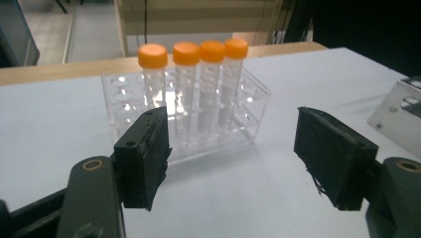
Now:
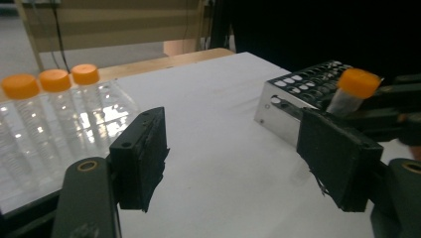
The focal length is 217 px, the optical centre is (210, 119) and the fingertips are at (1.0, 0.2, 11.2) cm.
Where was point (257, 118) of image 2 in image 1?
[373, 121]
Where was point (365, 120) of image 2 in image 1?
out of view
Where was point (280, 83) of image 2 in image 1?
[417, 84]
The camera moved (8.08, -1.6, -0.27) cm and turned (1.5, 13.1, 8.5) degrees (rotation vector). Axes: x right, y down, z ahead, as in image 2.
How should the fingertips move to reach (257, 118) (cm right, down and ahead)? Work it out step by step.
Match in image 1: (373, 121)
Lens distortion: small
With the camera's turn undone = (373, 121) rotated by (-1.5, -13.1, -8.5) degrees = (305, 108)
Disparity in x = 305 - 257 = 48 px
Pixels from centre = 305 - 210 = 95 px
Depth = (focal length * move right - pixels from centre * move ahead) / disparity = (217 * 8.08 - 95 * (-0.27)) / 48 = (1753.36 - (-25.65)) / 48 = 1779.01 / 48 = 37.1 cm
Right of the camera = (x - centre x) * depth / focal length = (257 - 210) * 37.1 / 217 = 8.0 cm
Down from the camera = (y - centre y) * depth / focal length = (118 - 119) * 37.1 / 217 = -0.2 cm
From the fingertips = (right, down, depth) - fingertips = (8.0, -0.2, 37.1) - (1.0, 0.2, 11.2) = (7.0, -0.4, 25.9) cm
Would the fingertips close on that exact spot? no
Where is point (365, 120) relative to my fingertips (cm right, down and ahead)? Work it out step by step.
Match in image 1: out of view, so can't triangulate
Depth by eye ~ 13.7 cm
Right of the camera ~ 10.0 cm
Down from the camera ~ 0.1 cm
From the fingertips = (right, down, depth) - fingertips = (10.0, 0.1, 13.7) - (1.0, 0.2, 11.2) = (9.0, -0.1, 2.5) cm
Would the fingertips close on that exact spot? no
